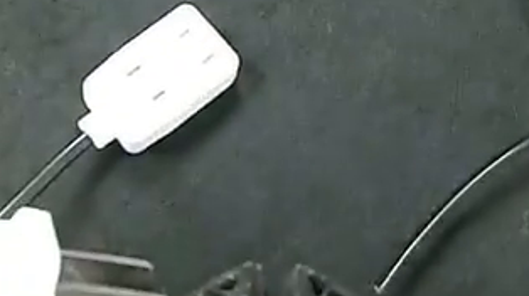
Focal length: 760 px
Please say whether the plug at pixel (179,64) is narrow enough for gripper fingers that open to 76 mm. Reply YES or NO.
YES
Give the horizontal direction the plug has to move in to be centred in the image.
right
